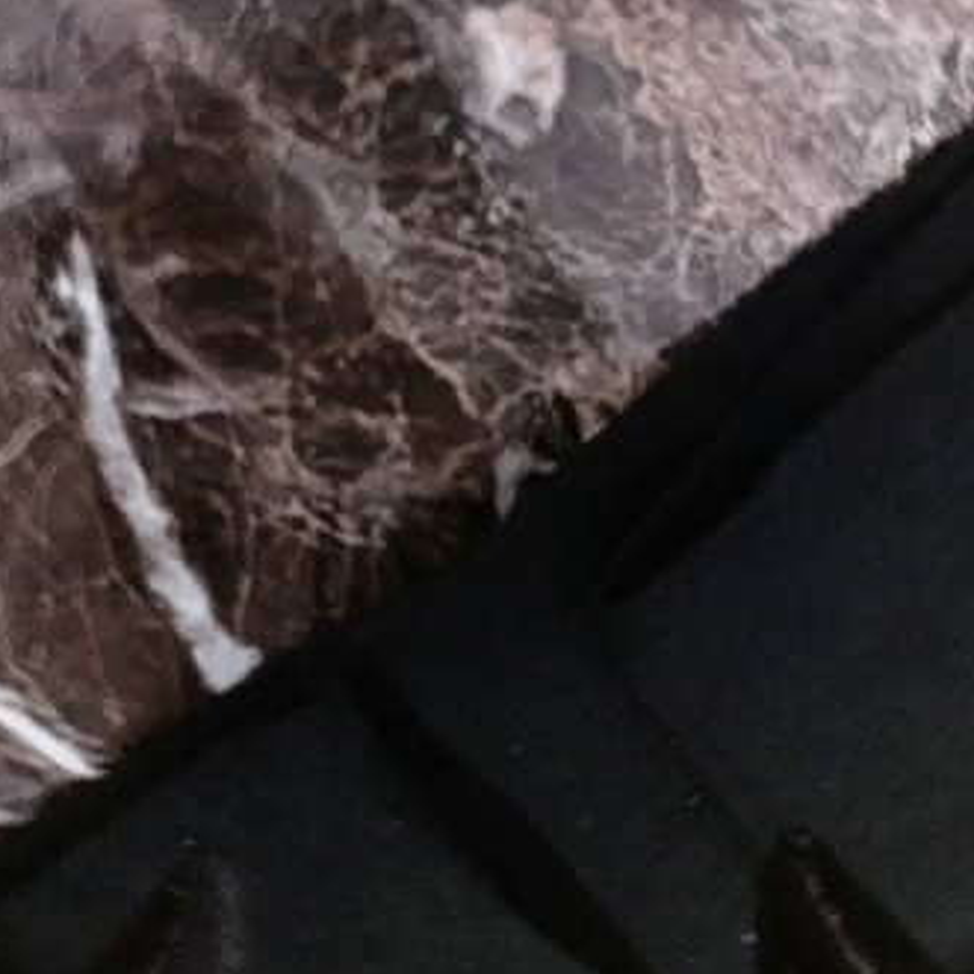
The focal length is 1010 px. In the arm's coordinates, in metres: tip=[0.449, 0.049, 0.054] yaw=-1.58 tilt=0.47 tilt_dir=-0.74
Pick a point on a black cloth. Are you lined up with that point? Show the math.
Black cloth: pixel (895, 627)
Where the gripper would land: (421, 758)
Gap right in the image: about 0.076 m
Gap up in the image: about 0.007 m
Image right, in the arm's axes = (cos(yaw), sin(yaw)) = (cos(-1.58), sin(-1.58)) = (-0.009, -1.000)
Image up, in the arm's axes = (-sin(yaw), cos(yaw)) = (1.000, -0.009)
Move = gap right * image right + gap up * image up = 0.076 * (-0.009, -1.000) + 0.007 * (1.000, -0.009) = (0.006, -0.076) m
New position = tip + move = (0.449, 0.049) + (0.006, -0.076) = (0.455, -0.027) m
Length of the move = sqrt(0.006^2 + (-0.076)^2) = 0.076 m
Lined up (within 0.02 m)? 0.076 >= 0.02, so no
